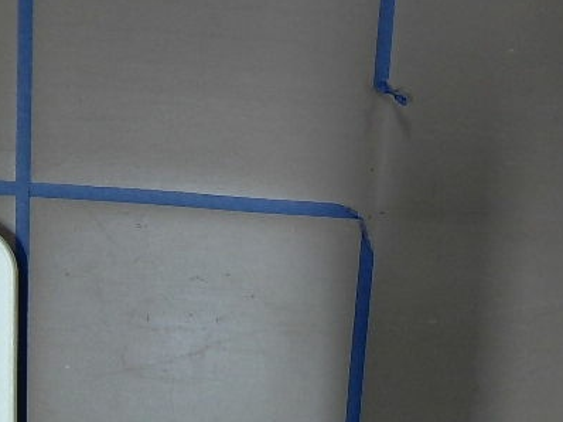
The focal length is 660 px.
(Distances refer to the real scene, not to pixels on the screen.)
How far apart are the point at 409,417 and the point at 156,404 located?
0.602 feet

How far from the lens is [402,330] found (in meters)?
0.460

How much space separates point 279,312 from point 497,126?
0.652ft

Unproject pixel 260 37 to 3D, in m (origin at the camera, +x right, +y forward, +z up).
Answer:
(-0.013, 0.447, 0.116)

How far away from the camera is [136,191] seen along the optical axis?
0.464 m

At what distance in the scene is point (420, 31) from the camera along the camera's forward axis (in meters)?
0.438

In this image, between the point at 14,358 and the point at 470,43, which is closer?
the point at 470,43

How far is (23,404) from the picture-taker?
1.593ft

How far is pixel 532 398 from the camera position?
0.457 m

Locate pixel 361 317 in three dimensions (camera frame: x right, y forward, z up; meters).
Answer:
(0.057, 0.461, -0.076)

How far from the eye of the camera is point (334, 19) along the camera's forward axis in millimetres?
442

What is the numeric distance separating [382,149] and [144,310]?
7.95 inches

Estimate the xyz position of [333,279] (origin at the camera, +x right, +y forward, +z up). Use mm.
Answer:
(36, 460, -48)

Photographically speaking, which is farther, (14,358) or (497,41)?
(14,358)

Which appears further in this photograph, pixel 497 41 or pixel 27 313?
pixel 27 313

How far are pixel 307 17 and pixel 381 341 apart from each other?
22.9 centimetres

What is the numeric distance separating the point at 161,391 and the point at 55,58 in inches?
9.51

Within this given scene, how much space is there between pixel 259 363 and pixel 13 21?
28.6 cm

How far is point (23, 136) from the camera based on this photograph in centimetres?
46.6

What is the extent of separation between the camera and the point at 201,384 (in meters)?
0.474

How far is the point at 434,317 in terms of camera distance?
0.457 m
